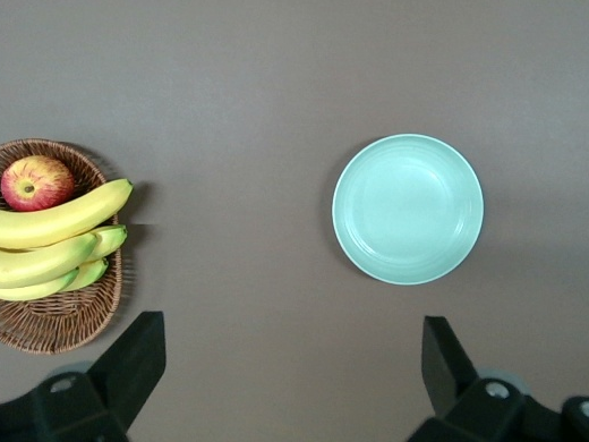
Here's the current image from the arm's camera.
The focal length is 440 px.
Say whether the mint-green plate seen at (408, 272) is left of the gripper. Nope
How far ahead along the tool axis is the mint-green plate from the TCP? No need to be exact. Spell it out. Forty-two centimetres
